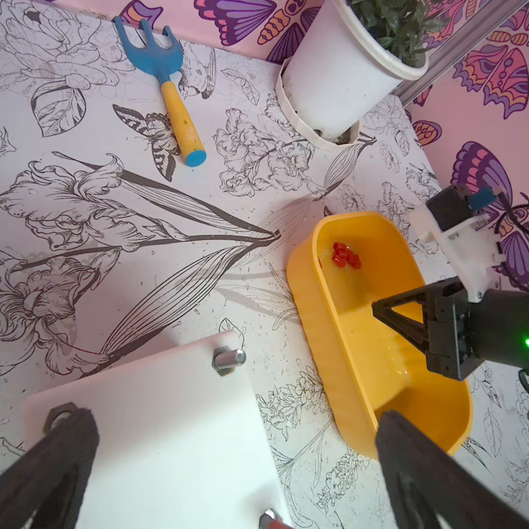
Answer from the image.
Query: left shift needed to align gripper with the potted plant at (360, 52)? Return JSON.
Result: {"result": false}
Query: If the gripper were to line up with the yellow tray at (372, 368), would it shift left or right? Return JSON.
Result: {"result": "right"}
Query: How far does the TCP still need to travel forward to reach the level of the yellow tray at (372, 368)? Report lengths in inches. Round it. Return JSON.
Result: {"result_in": 8}
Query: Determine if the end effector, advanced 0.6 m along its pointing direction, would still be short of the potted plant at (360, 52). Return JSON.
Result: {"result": false}
